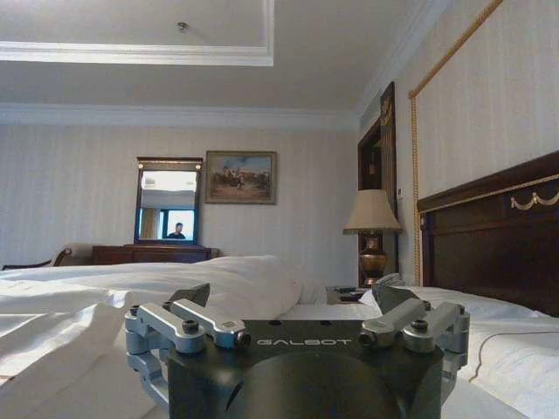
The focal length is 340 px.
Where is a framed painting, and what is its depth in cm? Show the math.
Position in the image: (239, 176)
Opposite edges: (206, 177), (275, 177)
Size in the image = 275 - 206 = 69 px
Physical size ≈ 77.2 cm
Distance from the camera = focal length * physical size / size in the image = 340 * 77.2 / 69 = 380.4 cm
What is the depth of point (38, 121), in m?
3.876
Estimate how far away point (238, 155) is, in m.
3.861
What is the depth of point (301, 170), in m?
3.858
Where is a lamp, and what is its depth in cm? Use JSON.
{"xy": [371, 217], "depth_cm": 236.3}
